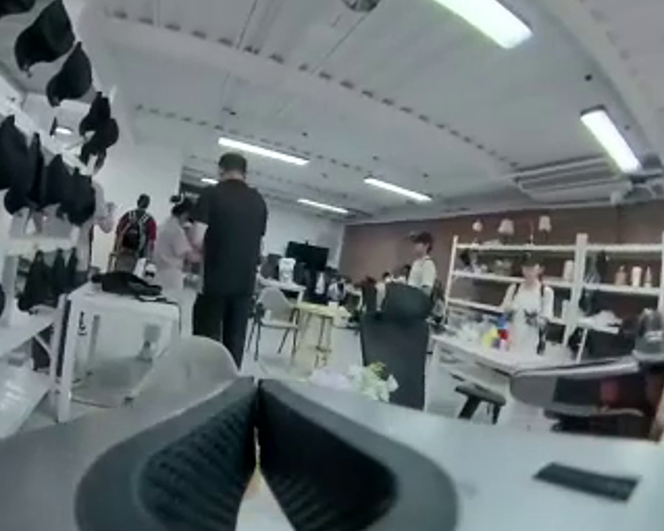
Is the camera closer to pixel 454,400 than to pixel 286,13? No.
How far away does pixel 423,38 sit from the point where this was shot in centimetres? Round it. 201
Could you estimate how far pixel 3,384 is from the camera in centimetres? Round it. 111
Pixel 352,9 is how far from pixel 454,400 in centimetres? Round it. 354
